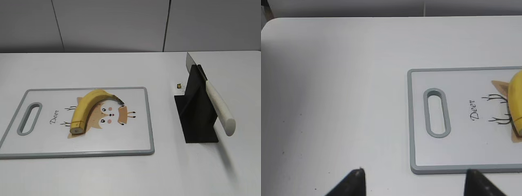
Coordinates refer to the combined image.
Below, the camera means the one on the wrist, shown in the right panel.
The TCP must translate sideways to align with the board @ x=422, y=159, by 14 mm to the right.
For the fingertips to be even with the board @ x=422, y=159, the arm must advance 241 mm.
